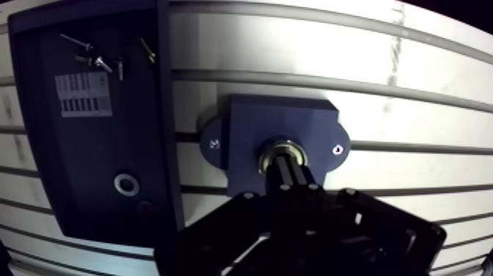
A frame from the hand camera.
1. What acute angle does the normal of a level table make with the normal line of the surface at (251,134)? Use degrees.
2
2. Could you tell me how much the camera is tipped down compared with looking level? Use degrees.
65
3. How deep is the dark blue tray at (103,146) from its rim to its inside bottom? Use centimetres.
2.6
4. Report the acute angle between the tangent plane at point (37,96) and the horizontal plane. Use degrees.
72
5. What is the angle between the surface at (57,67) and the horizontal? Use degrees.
0
